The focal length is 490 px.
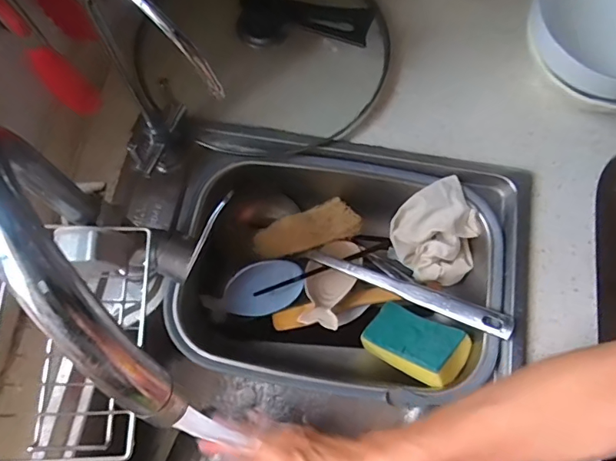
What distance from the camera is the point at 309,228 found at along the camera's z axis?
0.60 meters

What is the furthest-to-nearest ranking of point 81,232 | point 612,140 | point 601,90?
point 612,140, point 601,90, point 81,232

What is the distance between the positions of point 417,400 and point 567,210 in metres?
0.28

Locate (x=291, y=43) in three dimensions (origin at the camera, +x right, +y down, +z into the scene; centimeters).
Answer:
(-2.0, -22.8, 59.0)

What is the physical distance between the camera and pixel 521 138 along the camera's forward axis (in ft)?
1.90

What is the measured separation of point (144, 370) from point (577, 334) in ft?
1.50

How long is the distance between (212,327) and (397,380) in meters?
0.22

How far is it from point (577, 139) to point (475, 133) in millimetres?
124

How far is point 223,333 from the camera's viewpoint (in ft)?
1.90

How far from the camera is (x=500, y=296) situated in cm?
50.5

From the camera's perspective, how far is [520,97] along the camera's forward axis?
60.0cm

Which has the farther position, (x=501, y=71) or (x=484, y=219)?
(x=501, y=71)

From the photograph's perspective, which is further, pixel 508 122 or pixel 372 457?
pixel 508 122

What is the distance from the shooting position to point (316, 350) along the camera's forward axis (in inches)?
23.07

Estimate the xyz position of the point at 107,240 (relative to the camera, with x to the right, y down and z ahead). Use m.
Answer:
(-0.155, 0.008, 0.376)

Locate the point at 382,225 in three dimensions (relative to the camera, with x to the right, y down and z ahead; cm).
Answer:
(9.5, -0.6, 62.5)

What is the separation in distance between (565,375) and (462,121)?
32.7 cm

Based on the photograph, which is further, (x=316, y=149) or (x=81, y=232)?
(x=316, y=149)

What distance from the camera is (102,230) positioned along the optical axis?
0.37m

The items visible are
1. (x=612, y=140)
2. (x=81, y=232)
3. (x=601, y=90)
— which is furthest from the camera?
(x=612, y=140)

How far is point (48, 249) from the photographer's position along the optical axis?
19.6 cm

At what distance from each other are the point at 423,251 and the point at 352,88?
217 mm

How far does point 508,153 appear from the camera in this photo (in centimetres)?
56.7
